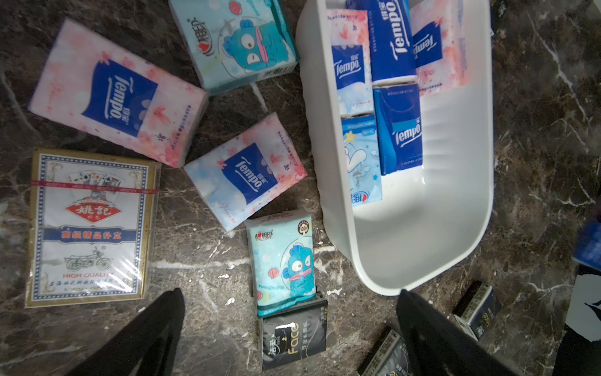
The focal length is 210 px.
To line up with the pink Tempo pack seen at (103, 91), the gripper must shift left.
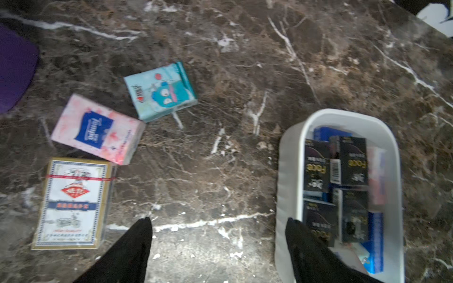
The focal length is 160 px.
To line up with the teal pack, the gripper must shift left.
